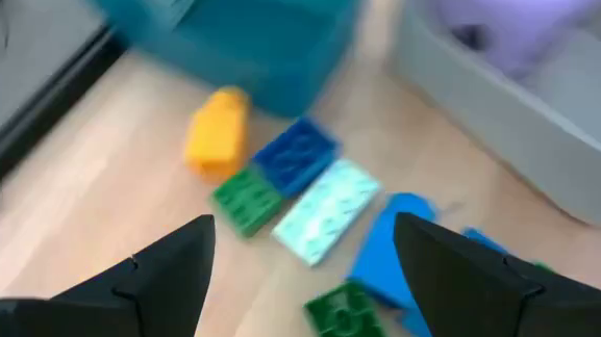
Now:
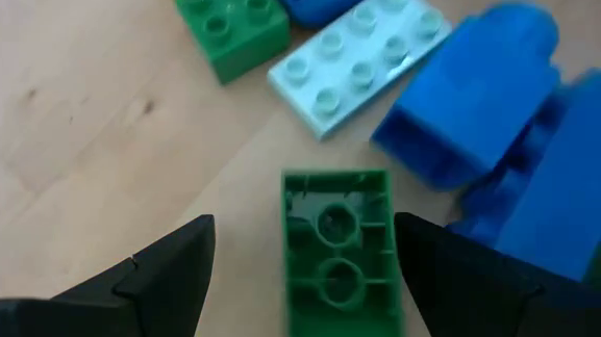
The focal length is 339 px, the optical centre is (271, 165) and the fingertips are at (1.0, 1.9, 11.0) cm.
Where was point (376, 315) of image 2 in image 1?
out of view
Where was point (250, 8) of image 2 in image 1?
[255, 198]
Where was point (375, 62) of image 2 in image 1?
[336, 214]
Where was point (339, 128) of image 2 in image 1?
[322, 258]
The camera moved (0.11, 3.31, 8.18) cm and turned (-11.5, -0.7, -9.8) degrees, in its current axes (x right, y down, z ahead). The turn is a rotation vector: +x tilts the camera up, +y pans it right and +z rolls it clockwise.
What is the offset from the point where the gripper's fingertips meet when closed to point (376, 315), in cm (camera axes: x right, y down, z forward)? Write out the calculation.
Match in image 1: out of view, so can't triangulate
Estimated depth ≈ 9.2 cm
Right of the camera = (x - centre x) × depth / focal length = (376 - 271) × 9.2 / 339 = 2.8 cm
Down from the camera = (y - centre y) × depth / focal length = (315 - 165) × 9.2 / 339 = 4.1 cm
Offset = (right, down, depth) - fingertips = (2.8, 4.1, 9.2) - (1.0, 1.9, 11.0) = (1.8, 2.2, -1.8) cm
Would the fingertips close on that exact spot? maybe
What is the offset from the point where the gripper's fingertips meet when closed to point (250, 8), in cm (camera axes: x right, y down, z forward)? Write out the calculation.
Match in image 1: (255, 198)
Lens distortion: small
Without the rotation = (255, 198) rotated by (11.5, 0.7, 9.8) degrees = (260, 127)
Parallax in y = 127 - 8 = 119 px
Pixels from centre = 127 - 165 = -38 px
Depth = (focal length × move down - pixels from centre × move ahead) / parallax = (339 × 3.31 - (-38) × 8.18) / 119 = (1122.09 - (-310.84)) / 119 = 1432.93 / 119 = 12.0 cm
Right of the camera = (x - centre x) × depth / focal length = (250 - 271) × 12.0 / 339 = -0.7 cm
Down from the camera = (y - centre y) × depth / focal length = (8 - 165) × 12.0 / 339 = -5.6 cm
Offset = (right, down, depth) - fingertips = (-0.7, -5.6, 12.0) - (1.0, 1.9, 11.0) = (-1.7, -7.5, 1.0) cm
Would the fingertips close on that exact spot? no
